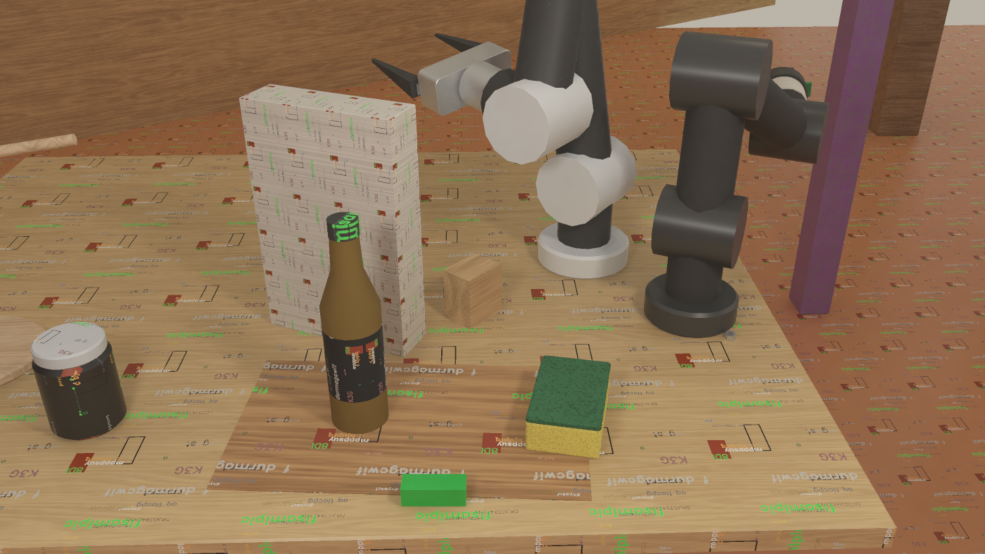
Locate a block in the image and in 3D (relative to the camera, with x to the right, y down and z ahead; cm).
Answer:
(433,490), at (-5.4, 19.6, 82.0)

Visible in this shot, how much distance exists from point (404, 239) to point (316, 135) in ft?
0.481

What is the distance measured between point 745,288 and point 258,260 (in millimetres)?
672

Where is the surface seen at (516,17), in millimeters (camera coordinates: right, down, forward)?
(123, -1353, 4656)

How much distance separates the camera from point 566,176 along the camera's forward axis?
1159mm

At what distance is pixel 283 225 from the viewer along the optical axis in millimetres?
1032

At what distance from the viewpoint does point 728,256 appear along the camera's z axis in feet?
3.372

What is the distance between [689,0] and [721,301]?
15.281 feet

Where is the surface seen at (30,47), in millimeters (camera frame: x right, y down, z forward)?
(-1755, -873, 3401)

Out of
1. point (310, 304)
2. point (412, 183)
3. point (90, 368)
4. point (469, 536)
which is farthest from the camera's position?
point (310, 304)

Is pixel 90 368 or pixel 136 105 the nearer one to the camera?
pixel 90 368

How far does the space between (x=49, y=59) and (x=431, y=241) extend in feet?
9.180

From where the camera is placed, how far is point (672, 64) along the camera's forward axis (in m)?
0.976

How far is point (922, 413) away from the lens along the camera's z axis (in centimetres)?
203.7

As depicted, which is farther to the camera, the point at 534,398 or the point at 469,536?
the point at 534,398

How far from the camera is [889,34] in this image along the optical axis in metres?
3.511

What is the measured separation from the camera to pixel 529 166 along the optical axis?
1.574 metres

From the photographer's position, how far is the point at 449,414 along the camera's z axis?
951 mm
